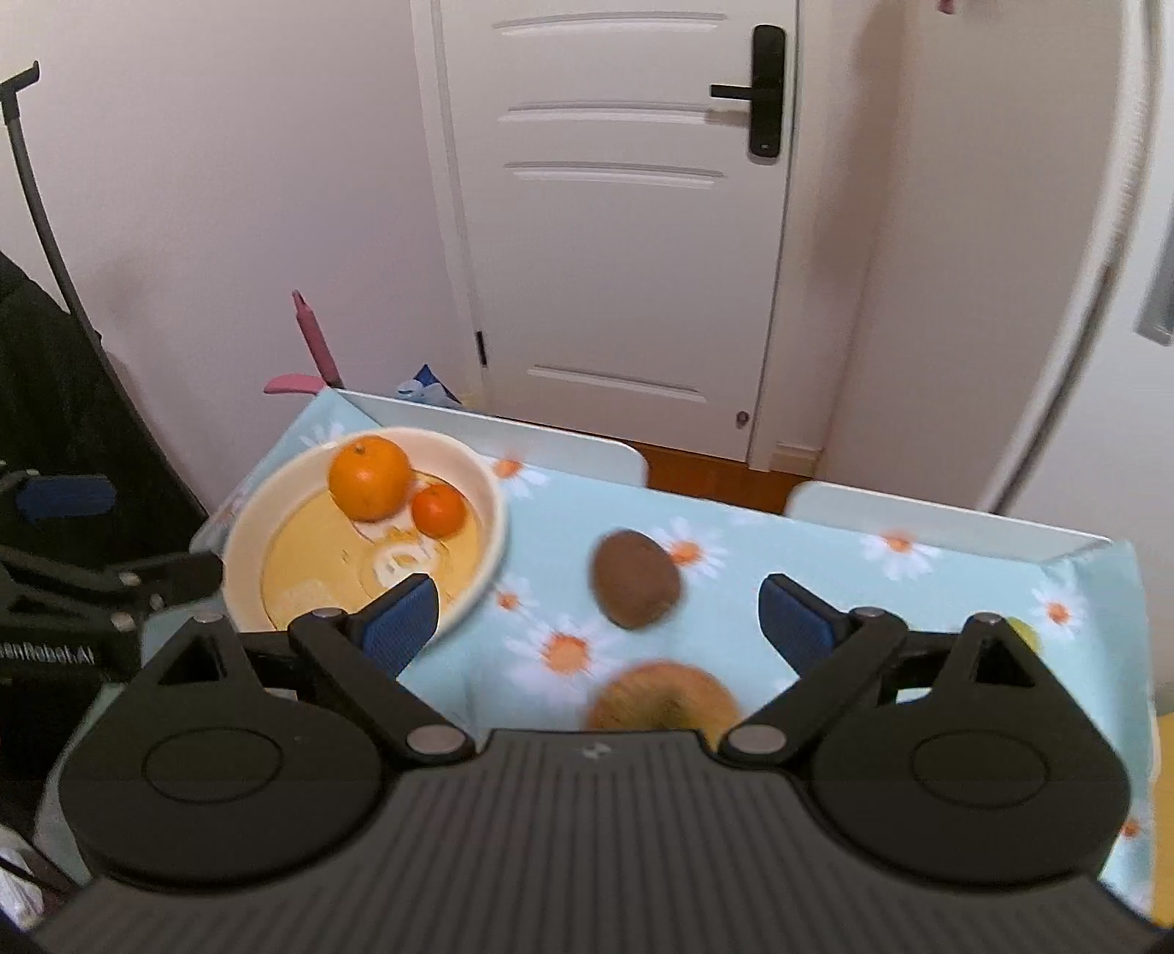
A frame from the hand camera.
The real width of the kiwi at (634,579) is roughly 5.1 cm.
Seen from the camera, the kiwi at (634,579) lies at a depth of 30.0 cm.
